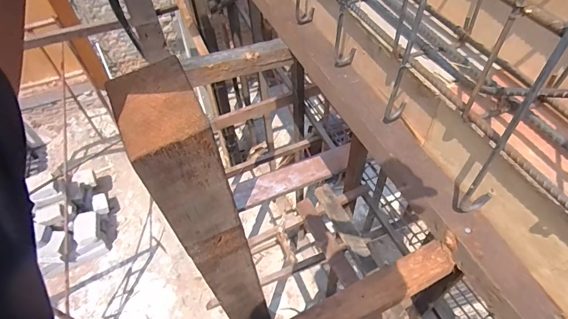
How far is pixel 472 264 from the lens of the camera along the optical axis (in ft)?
1.627

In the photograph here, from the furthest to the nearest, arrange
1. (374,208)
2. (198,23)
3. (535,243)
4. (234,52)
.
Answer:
(198,23) → (374,208) → (234,52) → (535,243)

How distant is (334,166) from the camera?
1.746 metres

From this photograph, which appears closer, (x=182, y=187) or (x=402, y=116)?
(x=182, y=187)

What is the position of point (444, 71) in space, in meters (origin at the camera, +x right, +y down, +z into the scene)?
(0.252, -0.139, 0.548)

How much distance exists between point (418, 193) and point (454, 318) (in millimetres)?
952

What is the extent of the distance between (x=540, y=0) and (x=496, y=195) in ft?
0.918

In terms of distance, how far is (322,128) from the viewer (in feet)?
6.527

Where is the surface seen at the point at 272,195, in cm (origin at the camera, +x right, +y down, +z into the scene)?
(-5.3, 16.8, 165.2)

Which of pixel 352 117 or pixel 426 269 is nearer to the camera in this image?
pixel 426 269

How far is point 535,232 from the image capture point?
0.448 m

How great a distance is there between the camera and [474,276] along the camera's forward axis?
50.2 centimetres

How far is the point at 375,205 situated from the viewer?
1.649 m

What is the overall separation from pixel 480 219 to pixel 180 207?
45.9cm

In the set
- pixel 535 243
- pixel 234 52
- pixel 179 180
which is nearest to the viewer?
pixel 179 180

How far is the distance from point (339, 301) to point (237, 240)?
283 mm

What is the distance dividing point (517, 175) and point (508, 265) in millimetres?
124

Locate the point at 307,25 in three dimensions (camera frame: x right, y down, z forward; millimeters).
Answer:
(58, -318, 850)

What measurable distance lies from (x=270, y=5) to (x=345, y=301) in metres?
0.764

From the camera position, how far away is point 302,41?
0.831 metres

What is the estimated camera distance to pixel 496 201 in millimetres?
499

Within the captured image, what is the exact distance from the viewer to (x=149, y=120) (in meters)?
0.206

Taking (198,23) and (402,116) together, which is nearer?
(402,116)
